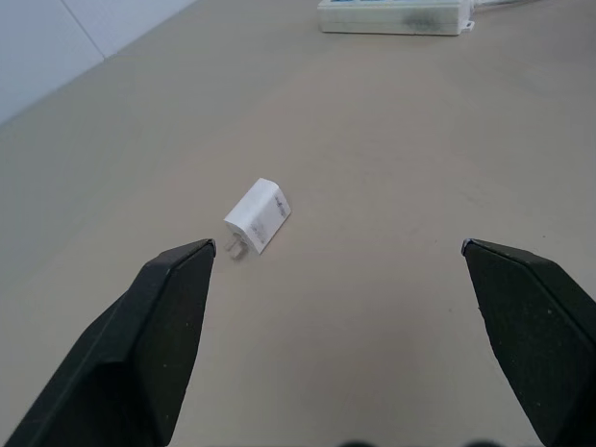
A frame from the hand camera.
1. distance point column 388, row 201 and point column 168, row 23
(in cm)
57.7 centimeters
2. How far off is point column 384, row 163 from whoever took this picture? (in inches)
11.7 inches
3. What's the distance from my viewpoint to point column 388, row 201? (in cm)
27.3 centimeters
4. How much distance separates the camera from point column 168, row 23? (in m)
0.649 meters
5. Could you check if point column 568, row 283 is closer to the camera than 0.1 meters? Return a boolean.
true
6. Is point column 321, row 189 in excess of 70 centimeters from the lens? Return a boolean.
false
